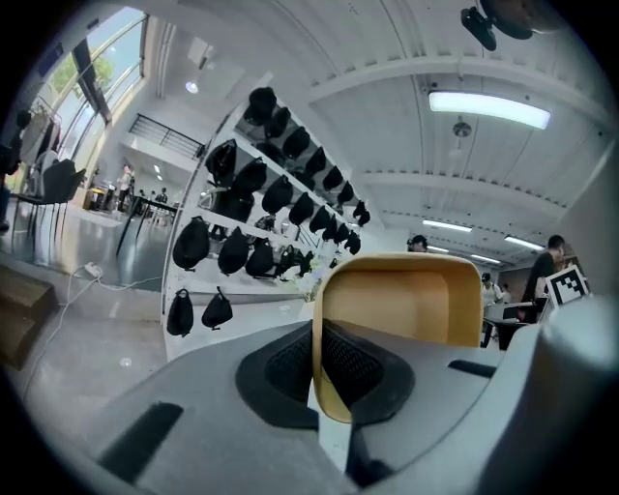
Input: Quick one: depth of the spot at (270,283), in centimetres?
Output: 108.8 centimetres
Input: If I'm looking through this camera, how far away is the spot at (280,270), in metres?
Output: 1.030 metres
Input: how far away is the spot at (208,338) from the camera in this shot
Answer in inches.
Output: 28.9 inches
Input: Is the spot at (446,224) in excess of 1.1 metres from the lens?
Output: yes
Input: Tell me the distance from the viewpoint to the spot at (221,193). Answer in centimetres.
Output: 77.0 centimetres
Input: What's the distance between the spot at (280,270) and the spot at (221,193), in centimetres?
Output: 63.8 centimetres
